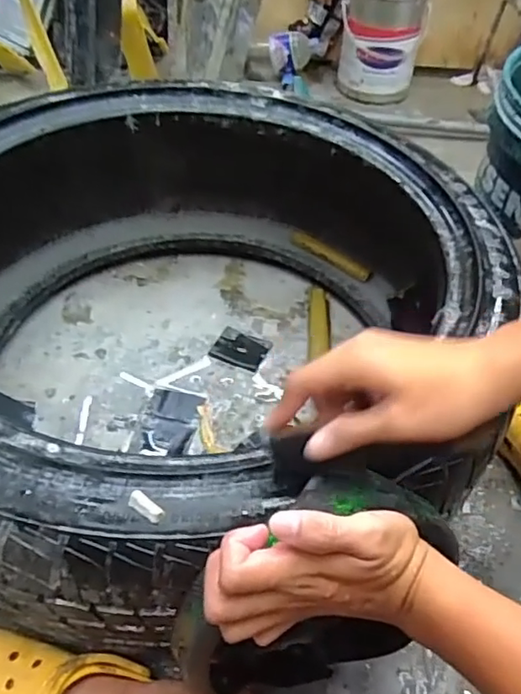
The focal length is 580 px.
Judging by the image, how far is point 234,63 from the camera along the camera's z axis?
54.04 inches

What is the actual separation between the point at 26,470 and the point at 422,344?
0.267 metres

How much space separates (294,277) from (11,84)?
0.868 metres

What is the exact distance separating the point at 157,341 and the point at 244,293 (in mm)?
159

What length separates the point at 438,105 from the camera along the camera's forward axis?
1.376 m

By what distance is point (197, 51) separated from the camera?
119.7 cm

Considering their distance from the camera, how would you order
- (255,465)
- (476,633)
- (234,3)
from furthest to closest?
(234,3) → (255,465) → (476,633)

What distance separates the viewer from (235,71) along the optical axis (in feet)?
4.573

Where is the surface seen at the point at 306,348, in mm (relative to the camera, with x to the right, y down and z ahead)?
(64, 3, 811)

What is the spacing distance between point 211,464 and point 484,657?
0.206 m

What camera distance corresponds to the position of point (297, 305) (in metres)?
0.874

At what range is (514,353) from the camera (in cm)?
31.7

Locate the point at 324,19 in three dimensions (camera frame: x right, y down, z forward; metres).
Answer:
(0.140, -0.705, 1.292)

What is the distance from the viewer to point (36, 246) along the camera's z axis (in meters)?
0.877

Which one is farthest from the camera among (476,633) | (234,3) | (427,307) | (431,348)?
(234,3)

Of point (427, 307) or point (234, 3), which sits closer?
point (427, 307)

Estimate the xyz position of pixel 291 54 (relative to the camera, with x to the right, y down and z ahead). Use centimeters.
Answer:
(6.9, -64.6, 132.0)

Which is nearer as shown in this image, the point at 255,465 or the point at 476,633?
the point at 476,633

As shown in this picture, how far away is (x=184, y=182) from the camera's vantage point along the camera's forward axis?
0.879 meters

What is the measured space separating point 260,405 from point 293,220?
330 mm

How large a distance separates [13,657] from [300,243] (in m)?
0.668

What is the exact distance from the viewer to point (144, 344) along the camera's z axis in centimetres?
80.4

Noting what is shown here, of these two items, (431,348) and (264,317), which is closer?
(431,348)
